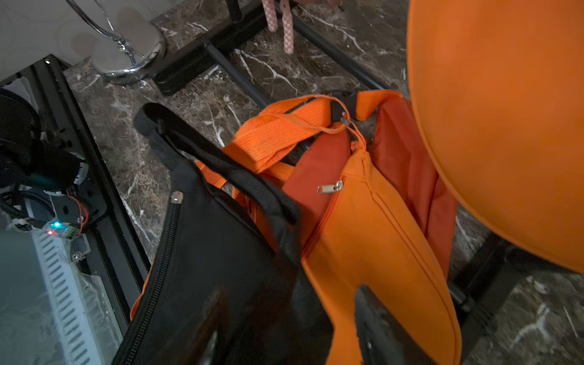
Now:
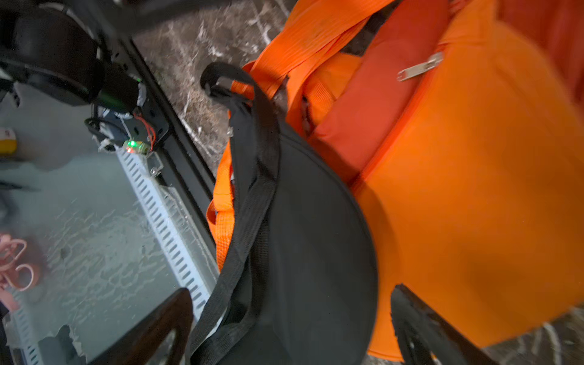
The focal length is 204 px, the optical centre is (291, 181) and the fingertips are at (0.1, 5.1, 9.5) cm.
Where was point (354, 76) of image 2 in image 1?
[287, 183]
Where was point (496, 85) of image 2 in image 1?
[375, 212]
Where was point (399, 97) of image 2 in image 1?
[319, 206]
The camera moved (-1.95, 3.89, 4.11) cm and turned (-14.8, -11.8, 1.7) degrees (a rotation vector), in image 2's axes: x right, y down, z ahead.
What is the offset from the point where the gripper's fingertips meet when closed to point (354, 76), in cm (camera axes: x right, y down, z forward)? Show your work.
Match in image 1: (287, 183)
Lens distortion: small, but non-square pixels can throw off triangulation
Estimated depth ≈ 20.9 cm
Right of the camera ≈ 6.5 cm
Down from the camera ≈ -10.0 cm
From the fingertips = (right, down, depth) − fingertips = (6.5, -10.0, 20.9) − (0.1, 5.1, 9.5) = (6.4, -15.1, 11.4) cm
Is that point where the fingertips would close? no
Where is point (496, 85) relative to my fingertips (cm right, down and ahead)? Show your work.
Match in image 1: (375, 212)
Lens distortion: small, but non-square pixels can throw off triangulation
Estimated depth ≈ 14.7 cm
Right of the camera ≈ 14.9 cm
Down from the camera ≈ -6.5 cm
From the fingertips = (right, down, depth) − fingertips = (14.9, -6.5, 14.7) − (0.1, 5.1, 9.5) = (14.8, -11.6, 5.2) cm
Is that point where the fingertips would close? no
